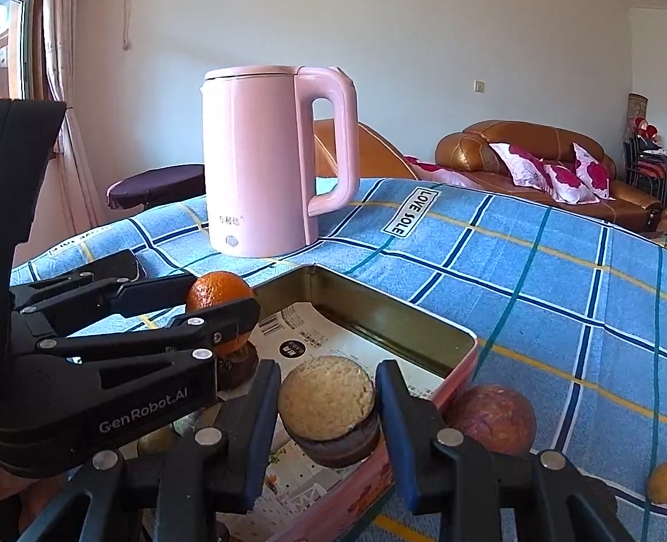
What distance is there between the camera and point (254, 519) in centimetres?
13.4

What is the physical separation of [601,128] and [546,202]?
7.057ft

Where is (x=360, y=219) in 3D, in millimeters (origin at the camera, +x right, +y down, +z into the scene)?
(34, -66, 445)

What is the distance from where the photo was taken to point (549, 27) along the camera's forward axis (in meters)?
2.148

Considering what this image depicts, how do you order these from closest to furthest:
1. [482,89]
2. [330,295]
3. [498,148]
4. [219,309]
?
1. [219,309]
2. [330,295]
3. [498,148]
4. [482,89]

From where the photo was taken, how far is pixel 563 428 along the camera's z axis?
170 mm

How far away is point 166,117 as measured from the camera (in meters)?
1.905

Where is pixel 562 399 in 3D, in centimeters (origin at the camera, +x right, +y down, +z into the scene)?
(15.6, 8.6, 19.0)

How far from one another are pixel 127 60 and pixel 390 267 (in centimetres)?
230.6

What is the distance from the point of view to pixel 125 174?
6.477 feet

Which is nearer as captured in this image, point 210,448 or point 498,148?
point 210,448

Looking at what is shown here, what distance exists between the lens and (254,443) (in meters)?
0.076

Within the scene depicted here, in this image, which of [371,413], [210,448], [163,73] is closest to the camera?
[210,448]

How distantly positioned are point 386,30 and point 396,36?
0.277 ft

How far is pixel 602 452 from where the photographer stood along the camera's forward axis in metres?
0.146

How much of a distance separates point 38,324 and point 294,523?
122 mm

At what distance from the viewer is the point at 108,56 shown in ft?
5.215

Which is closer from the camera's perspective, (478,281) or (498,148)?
(478,281)

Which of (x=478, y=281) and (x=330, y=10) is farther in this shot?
(x=330, y=10)

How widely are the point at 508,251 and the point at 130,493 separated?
0.370m

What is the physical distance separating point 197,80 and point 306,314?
85.19 inches

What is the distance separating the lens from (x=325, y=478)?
0.518 ft

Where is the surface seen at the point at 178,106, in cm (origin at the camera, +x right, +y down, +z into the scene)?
(-97.5, -105.4, 189.7)
